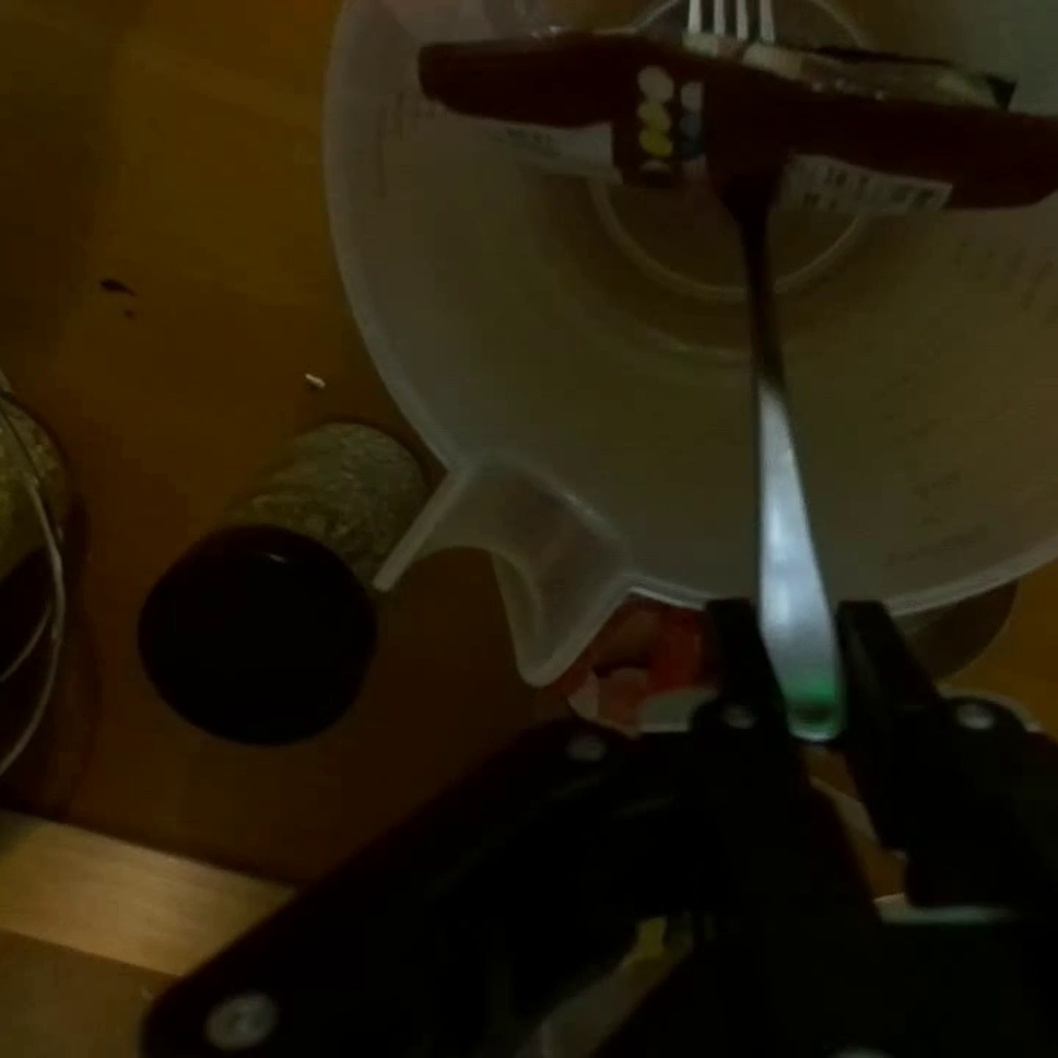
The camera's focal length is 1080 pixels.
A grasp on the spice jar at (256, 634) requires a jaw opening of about 4.1 centimeters.
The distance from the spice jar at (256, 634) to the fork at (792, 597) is 11.1 centimeters.
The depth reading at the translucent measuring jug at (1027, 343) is 20.4 centimeters.
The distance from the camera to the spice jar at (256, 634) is 21.6 centimeters.
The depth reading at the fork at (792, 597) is 16.6 centimeters.
